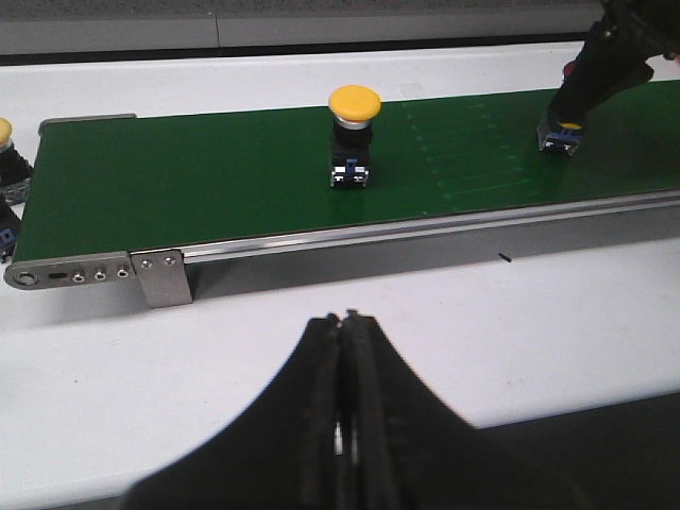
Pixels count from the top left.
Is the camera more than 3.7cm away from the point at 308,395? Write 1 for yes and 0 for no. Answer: 1
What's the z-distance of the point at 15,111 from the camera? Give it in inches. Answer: The estimated depth of the point at 15,111 from the camera is 22in.
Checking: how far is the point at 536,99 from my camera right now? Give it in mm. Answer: The z-distance from the camera to the point at 536,99 is 514mm.
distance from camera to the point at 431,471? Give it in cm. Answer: The point at 431,471 appears at a camera distance of 6cm.
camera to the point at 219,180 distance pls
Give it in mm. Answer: The point at 219,180 is at a depth of 415mm.
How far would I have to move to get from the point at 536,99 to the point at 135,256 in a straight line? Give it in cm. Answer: The distance separating the point at 536,99 and the point at 135,256 is roughly 39cm.
